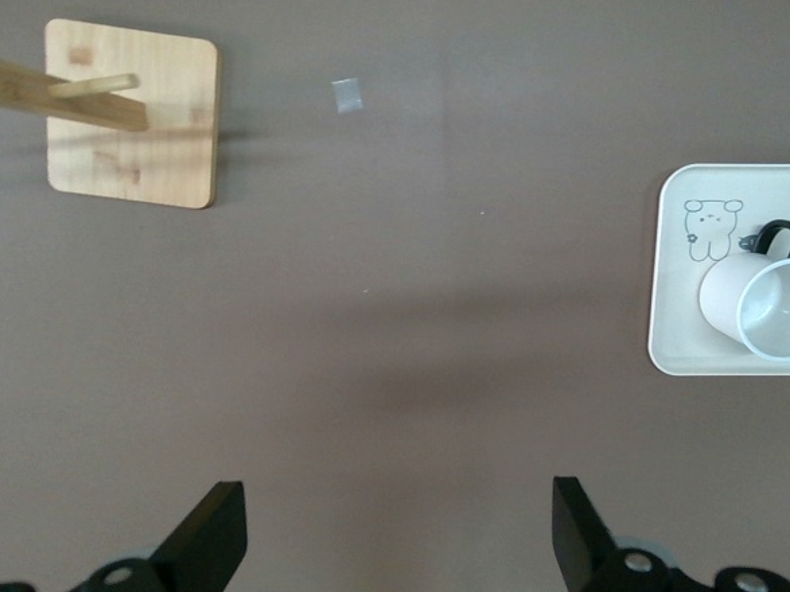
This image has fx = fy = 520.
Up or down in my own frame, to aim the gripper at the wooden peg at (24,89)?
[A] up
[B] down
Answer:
A
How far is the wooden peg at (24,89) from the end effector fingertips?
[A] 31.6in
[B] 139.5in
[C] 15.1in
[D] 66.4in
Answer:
C
